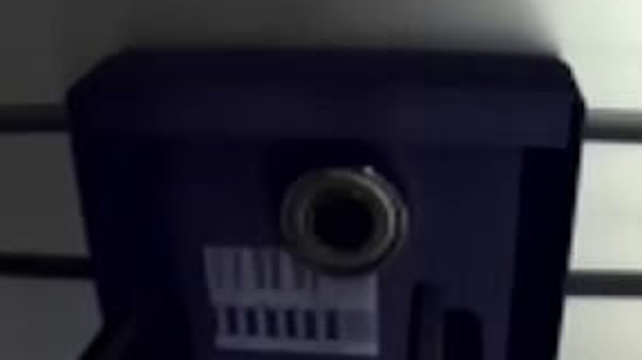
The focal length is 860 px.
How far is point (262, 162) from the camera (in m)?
0.226
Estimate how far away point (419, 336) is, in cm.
15.5
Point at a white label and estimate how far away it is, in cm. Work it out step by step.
Pixel: (289, 309)
Endpoints: (209, 296), (376, 305)
Size in the image = √((376 - 209)² + (305 - 296)²) = 167 px
Actual size ≈ 5.0 cm
Distance = focal length × actual size / size in the image = 860 × 5.0 / 167 = 25.7 cm
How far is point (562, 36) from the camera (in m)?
0.217
